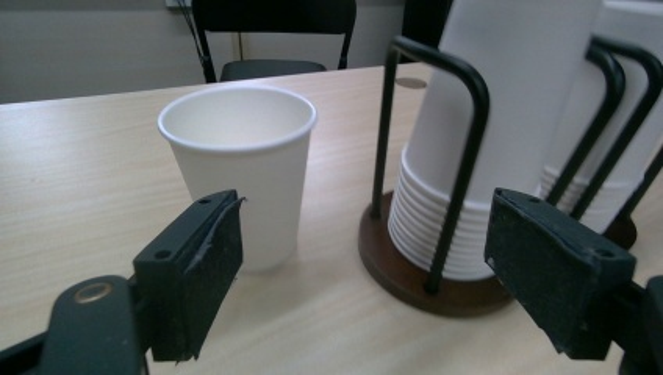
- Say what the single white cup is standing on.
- The single white cup is standing on the table.
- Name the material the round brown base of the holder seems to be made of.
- Wood
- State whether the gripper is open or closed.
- It is open.
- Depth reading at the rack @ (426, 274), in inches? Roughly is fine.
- 8in
